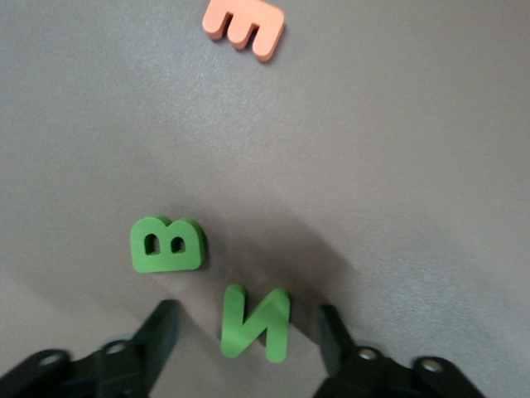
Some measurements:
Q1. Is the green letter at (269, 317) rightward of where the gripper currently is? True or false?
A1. true

